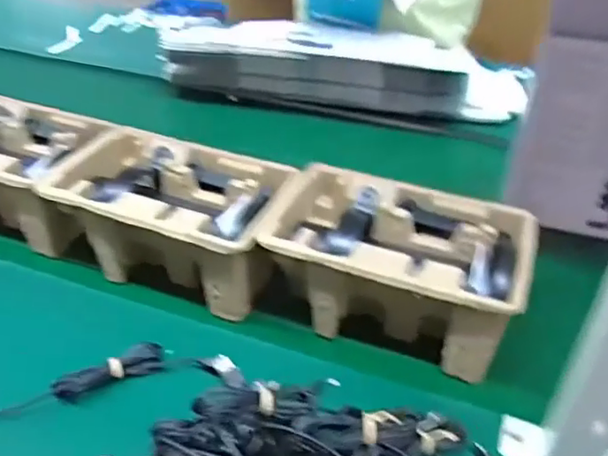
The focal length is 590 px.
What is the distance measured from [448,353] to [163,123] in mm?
975

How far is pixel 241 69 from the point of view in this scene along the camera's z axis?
1.004m

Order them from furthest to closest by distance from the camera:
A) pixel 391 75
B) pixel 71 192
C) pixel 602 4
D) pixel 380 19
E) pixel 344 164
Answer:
pixel 344 164 → pixel 380 19 → pixel 391 75 → pixel 602 4 → pixel 71 192

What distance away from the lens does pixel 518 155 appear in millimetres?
713

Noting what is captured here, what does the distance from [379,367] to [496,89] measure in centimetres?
65.9

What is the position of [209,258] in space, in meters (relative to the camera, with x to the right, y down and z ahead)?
(-0.086, 0.028, 0.544)

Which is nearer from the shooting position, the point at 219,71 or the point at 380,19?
the point at 219,71

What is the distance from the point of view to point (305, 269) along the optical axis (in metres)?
0.535

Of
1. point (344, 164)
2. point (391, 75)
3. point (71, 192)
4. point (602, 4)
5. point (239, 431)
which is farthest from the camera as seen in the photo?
point (344, 164)

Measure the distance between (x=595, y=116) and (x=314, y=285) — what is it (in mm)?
365

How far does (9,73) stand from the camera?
1.172m

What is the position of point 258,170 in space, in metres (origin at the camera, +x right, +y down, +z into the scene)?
(-0.048, -0.061, 0.626)

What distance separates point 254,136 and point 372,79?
18.05 inches

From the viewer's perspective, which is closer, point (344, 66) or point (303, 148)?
point (344, 66)

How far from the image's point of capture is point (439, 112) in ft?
3.024

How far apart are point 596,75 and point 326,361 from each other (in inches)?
16.21

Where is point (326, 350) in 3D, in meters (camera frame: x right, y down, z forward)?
(0.022, 0.118, 0.572)

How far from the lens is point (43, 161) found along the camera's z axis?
64.1 centimetres

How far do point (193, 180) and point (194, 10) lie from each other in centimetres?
198.3

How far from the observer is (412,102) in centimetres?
92.6

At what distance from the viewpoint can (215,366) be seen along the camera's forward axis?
513 millimetres

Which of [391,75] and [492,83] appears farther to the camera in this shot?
[492,83]

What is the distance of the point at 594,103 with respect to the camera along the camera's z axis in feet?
2.091
